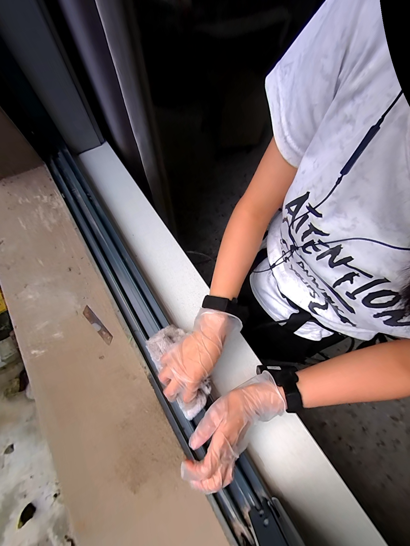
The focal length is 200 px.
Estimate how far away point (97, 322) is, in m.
0.435
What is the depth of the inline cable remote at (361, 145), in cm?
14.2
